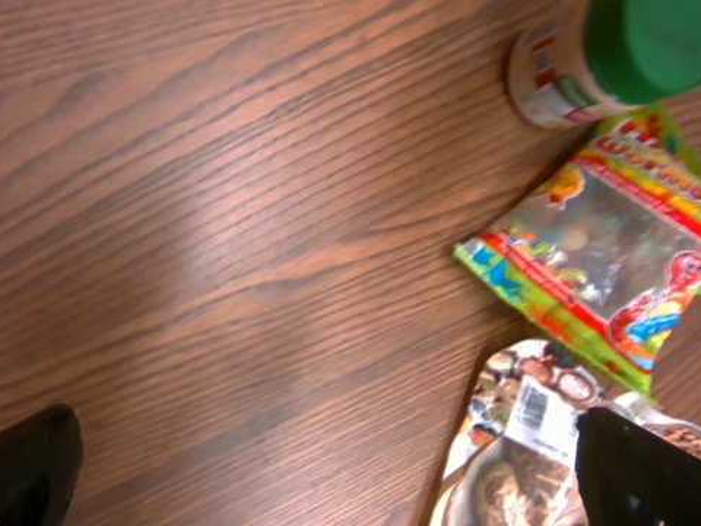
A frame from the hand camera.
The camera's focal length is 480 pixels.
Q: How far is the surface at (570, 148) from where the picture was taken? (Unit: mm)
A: 320
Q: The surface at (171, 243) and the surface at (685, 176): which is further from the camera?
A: surface at (685, 176)
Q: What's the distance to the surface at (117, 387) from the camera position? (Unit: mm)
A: 228
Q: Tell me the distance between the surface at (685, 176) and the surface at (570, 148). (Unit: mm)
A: 67
